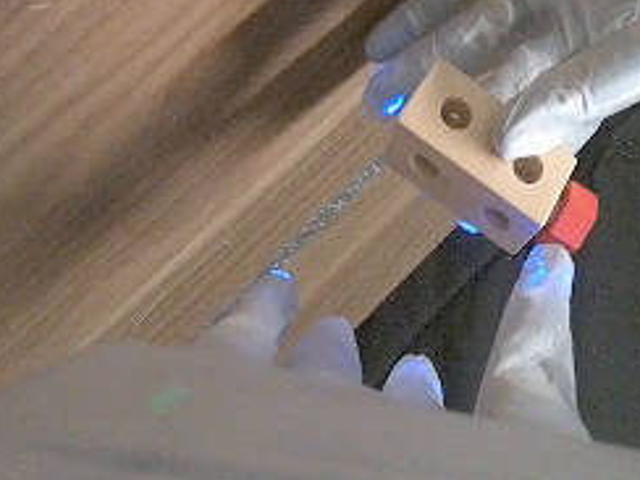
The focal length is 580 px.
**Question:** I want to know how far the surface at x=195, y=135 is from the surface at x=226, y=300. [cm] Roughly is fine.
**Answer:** 14

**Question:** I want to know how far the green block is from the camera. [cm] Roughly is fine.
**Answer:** Not found

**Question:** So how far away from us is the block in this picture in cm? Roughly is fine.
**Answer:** 22

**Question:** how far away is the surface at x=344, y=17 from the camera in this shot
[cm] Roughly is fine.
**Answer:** 29

